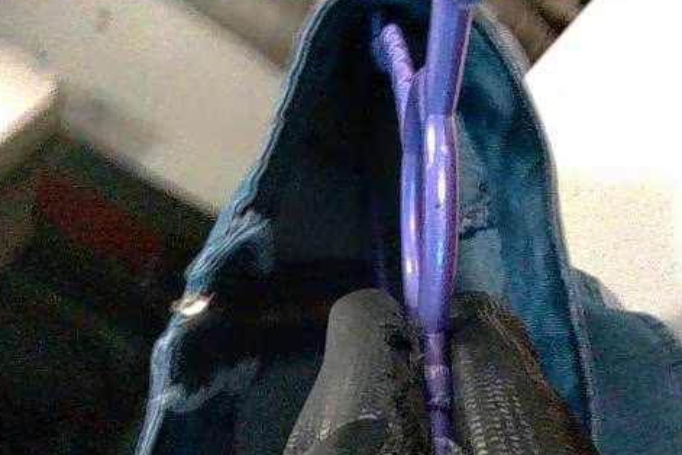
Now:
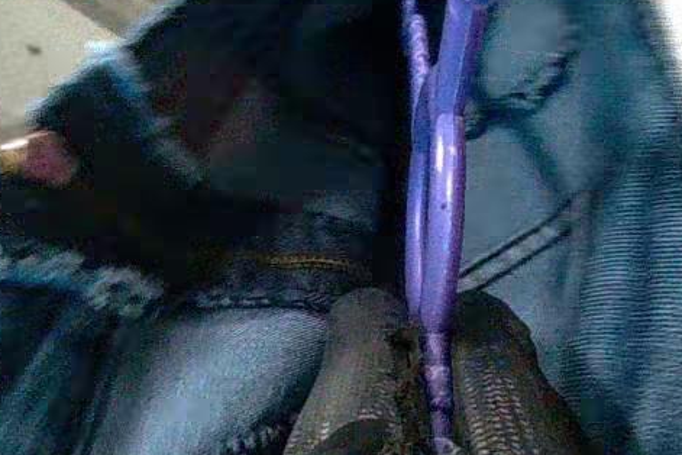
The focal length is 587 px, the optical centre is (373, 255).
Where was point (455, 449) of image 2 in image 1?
on the gripper
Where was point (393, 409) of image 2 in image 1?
on the gripper
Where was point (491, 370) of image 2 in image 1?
on the gripper
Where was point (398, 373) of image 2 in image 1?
on the gripper
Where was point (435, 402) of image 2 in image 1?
on the gripper
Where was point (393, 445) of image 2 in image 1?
on the gripper
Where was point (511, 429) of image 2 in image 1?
on the gripper
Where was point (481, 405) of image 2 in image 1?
on the gripper
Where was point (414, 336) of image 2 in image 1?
on the gripper
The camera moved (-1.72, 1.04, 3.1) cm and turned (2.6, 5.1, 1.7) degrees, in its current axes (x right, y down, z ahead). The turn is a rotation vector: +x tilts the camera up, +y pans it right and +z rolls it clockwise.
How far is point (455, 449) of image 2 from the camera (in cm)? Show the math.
Same point in image 1: it moves with the camera, so can't triangulate
Estimated depth ≈ 6.3 cm
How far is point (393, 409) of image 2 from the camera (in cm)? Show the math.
Same point in image 1: it moves with the camera, so can't triangulate
Estimated depth ≈ 6.3 cm
